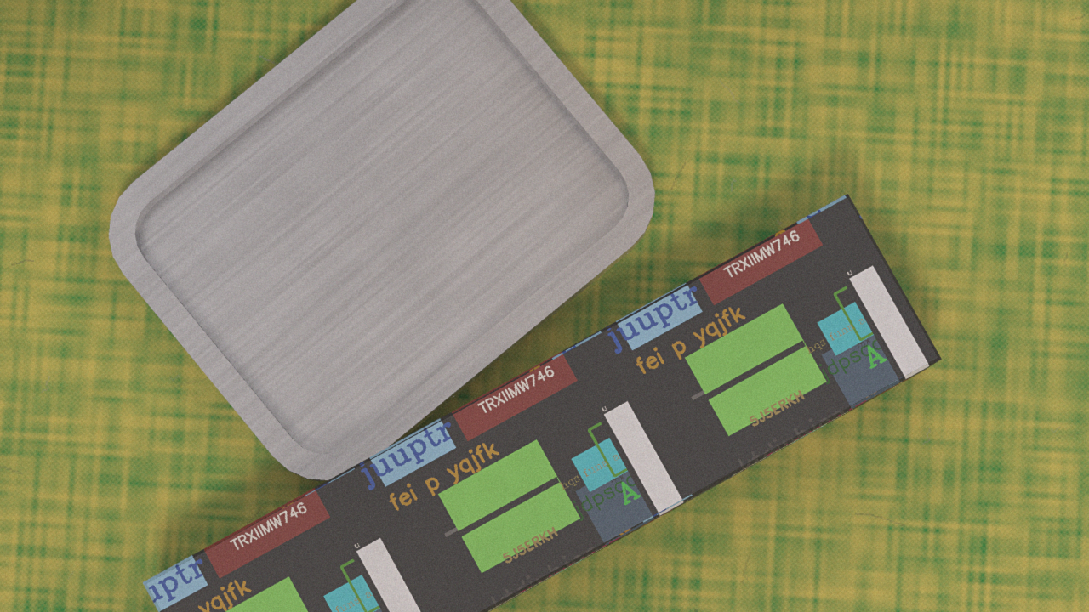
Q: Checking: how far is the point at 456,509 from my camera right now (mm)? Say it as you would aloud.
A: eight hundred twenty-six millimetres
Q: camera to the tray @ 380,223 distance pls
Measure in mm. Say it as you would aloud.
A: eight hundred sixty-six millimetres
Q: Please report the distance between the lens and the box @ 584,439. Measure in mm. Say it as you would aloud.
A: eight hundred twenty-seven millimetres
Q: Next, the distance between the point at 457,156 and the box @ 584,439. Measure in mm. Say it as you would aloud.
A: eighty-eight millimetres
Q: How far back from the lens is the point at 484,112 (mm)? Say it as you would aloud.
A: eight hundred sixty-eight millimetres
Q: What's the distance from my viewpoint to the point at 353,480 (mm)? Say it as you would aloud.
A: eight hundred twenty-six millimetres
